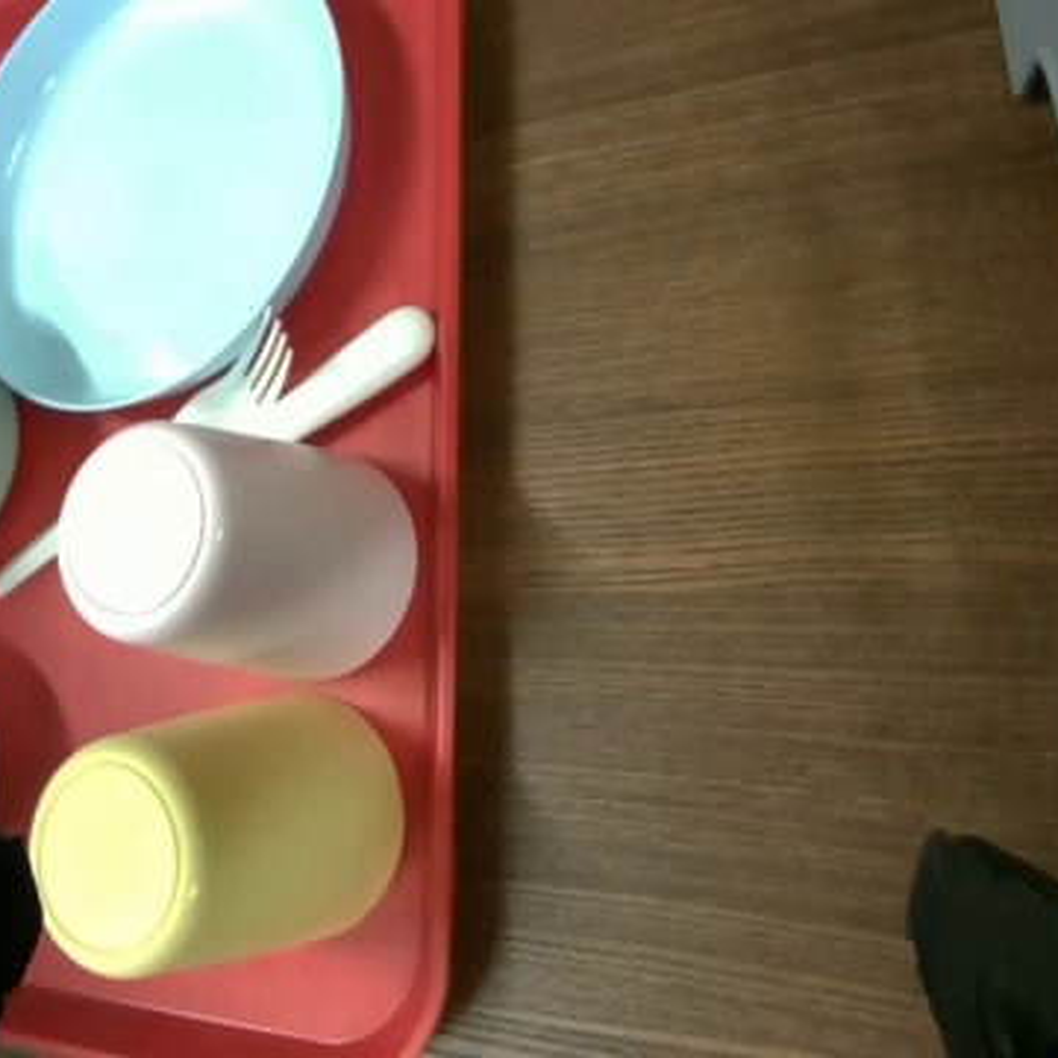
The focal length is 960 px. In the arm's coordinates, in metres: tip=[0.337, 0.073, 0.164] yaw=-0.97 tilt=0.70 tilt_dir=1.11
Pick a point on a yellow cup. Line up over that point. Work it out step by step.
Yellow cup: at (218, 833)
Going straight down, the gripper lands at: (724, 761)
Error right in the image ≈ -0.106 m
Error up in the image ≈ -0.016 m
Image right, in the arm's axes = (cos(yaw), sin(yaw)) = (cos(-0.97), sin(-0.97)) = (0.565, -0.825)
Image up, in the arm's axes = (-sin(yaw), cos(yaw)) = (0.825, 0.565)
Move = error right × image right + error up × image up = -0.106 × (0.565, -0.825) + (-0.016) × (0.825, 0.565) = (-0.073, 0.078) m
Target = tip + move = (0.337, 0.073) + (-0.073, 0.078) = (0.264, 0.151) m
Distance to move = √((-0.073)² + 0.078²) = 0.107 m
Lined up before the move (within 0.02 m)? 0.107 ≥ 0.02, so no
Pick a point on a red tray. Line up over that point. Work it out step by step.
Red tray: at (342, 997)
Going straight down, the gripper lands at: (724, 761)
Error right in the image ≈ -0.116 m
Error up in the image ≈ -0.074 m
Image right, in the arm's axes = (cos(yaw), sin(yaw)) = (cos(-0.97), sin(-0.97)) = (0.565, -0.825)
Image up, in the arm's axes = (-sin(yaw), cos(yaw)) = (0.825, 0.565)
Move = error right × image right + error up × image up = -0.116 × (0.565, -0.825) + (-0.074) × (0.825, 0.565) = (-0.127, 0.054) m
Target = tip + move = (0.337, 0.073) + (-0.127, 0.054) = (0.210, 0.127) m
Distance to move = √((-0.127)² + 0.054²) = 0.138 m
Lined up before the move (within 0.02 m)? 0.138 ≥ 0.02, so no
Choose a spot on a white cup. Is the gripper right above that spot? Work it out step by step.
White cup: at (236, 539)
Going straight down, the gripper lands at: (724, 761)
Error right in the image ≈ -0.102 m
Error up in the image ≈ 0.054 m
Image right, in the arm's axes = (cos(yaw), sin(yaw)) = (cos(-0.97), sin(-0.97)) = (0.565, -0.825)
Image up, in the arm's axes = (-sin(yaw), cos(yaw)) = (0.825, 0.565)
Move = error right × image right + error up × image up = -0.102 × (0.565, -0.825) + 0.054 × (0.825, 0.565) = (-0.013, 0.115) m
Target = tip + move = (0.337, 0.073) + (-0.013, 0.115) = (0.324, 0.188) m
Distance to move = √((-0.013)² + 0.115²) = 0.116 m
Lined up (within 0.02 m)? 0.116 ≥ 0.02, so no
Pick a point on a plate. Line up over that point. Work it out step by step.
Plate: at (151, 163)
Going straight down, the gripper lands at: (724, 761)
Error right in the image ≈ -0.208 m
Error up in the image ≈ 0.219 m
Image right, in the arm's axes = (cos(yaw), sin(yaw)) = (cos(-0.97), sin(-0.97)) = (0.565, -0.825)
Image up, in the arm's axes = (-sin(yaw), cos(yaw)) = (0.825, 0.565)
Move = error right × image right + error up × image up = -0.208 × (0.565, -0.825) + 0.219 × (0.825, 0.565) = (0.063, 0.295) m
Target = tip + move = (0.337, 0.073) + (0.063, 0.295) = (0.400, 0.368) m
Distance to move = √(0.063² + 0.295²) = 0.302 m
Lined up before the move (within 0.02 m)? 0.302 ≥ 0.02, so no
